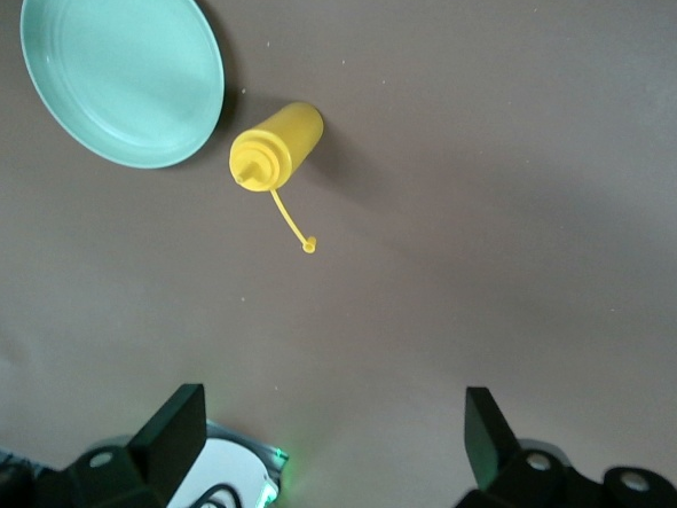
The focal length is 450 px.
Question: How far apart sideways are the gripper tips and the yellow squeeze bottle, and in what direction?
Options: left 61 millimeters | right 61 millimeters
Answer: left 61 millimeters

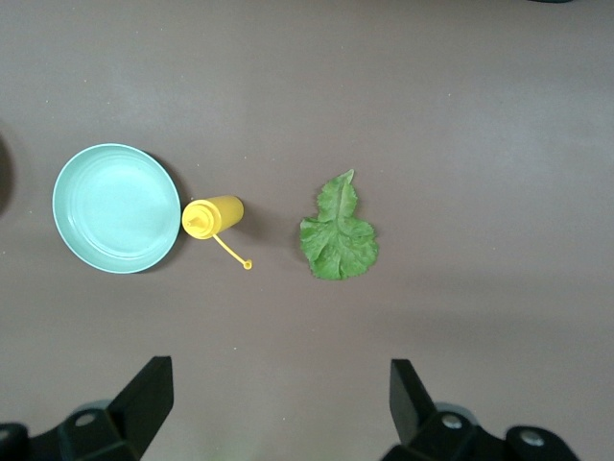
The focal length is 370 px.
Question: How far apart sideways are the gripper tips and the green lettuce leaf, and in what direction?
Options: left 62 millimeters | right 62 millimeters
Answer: right 62 millimeters

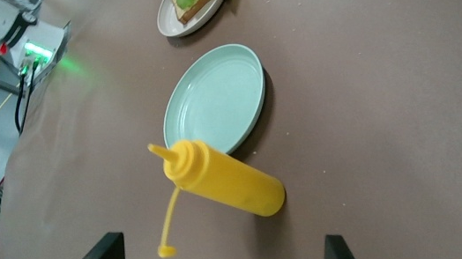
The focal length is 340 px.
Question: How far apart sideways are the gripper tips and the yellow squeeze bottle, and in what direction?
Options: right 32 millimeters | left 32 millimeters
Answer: left 32 millimeters

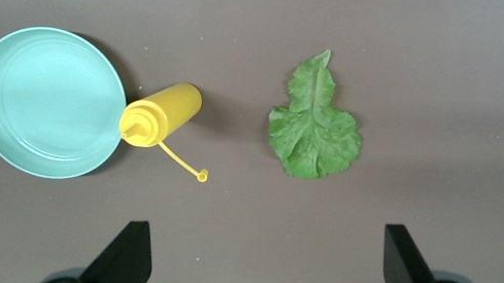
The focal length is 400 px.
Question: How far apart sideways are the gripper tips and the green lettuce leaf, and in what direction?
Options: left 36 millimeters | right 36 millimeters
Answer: right 36 millimeters

